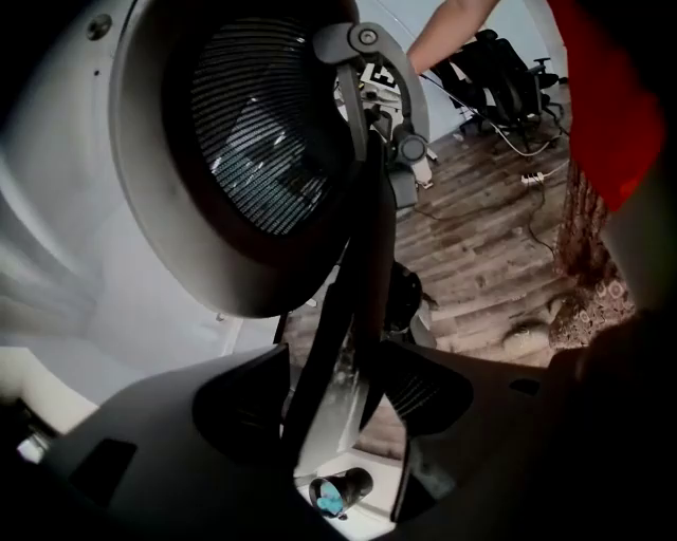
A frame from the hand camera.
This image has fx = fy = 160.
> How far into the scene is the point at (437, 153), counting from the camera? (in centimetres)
roughly 160 cm
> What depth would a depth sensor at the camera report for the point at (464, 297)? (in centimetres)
roughly 81 cm
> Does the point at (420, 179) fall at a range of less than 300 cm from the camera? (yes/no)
yes
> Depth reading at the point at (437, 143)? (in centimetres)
roughly 170 cm
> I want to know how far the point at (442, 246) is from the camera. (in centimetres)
roughly 107 cm
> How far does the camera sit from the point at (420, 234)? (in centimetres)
roughly 127 cm
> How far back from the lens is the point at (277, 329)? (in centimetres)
roughly 190 cm
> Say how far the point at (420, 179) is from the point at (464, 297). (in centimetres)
roughly 126 cm
